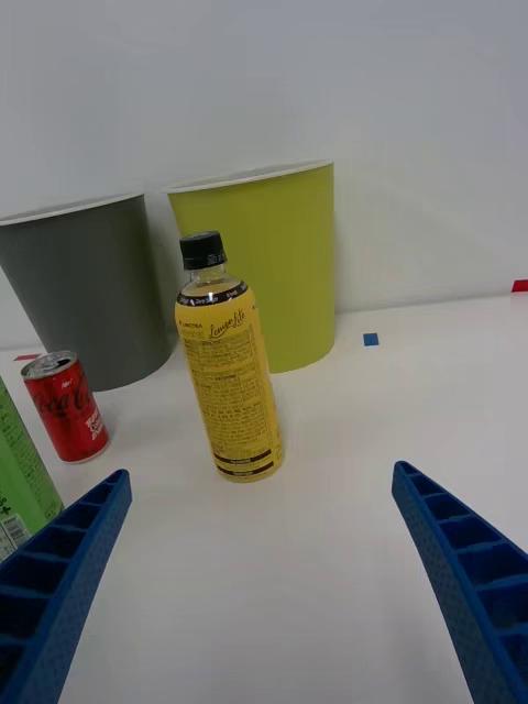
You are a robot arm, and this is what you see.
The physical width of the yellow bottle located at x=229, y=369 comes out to 62 mm.
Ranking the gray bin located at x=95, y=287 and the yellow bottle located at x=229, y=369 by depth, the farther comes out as the gray bin.
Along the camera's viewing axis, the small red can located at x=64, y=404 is 405 mm out.
